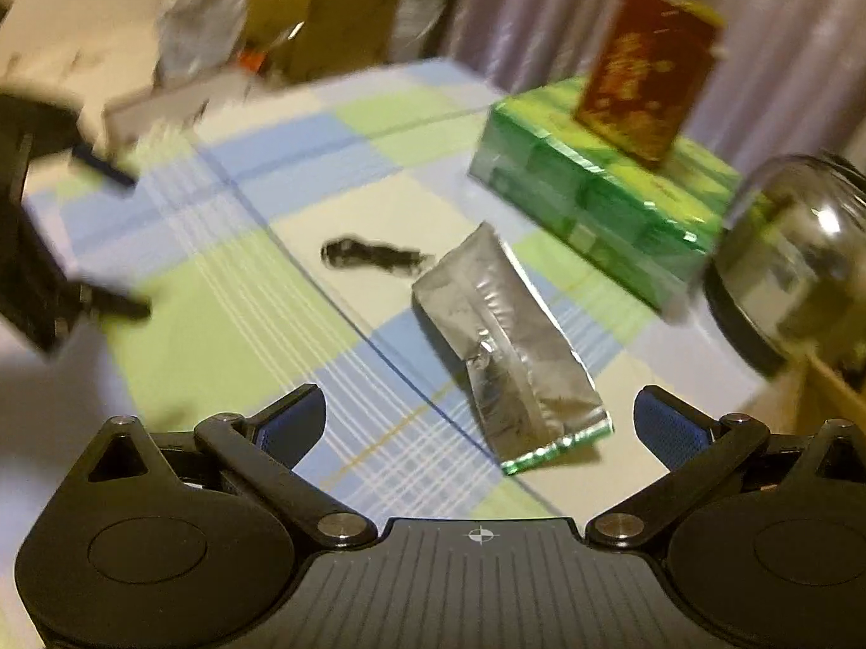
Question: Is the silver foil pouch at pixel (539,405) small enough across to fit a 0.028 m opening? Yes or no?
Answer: No.

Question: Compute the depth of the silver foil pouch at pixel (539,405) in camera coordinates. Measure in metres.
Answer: 0.302 m.

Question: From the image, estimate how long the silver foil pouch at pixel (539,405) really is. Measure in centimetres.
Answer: 16.9 cm.

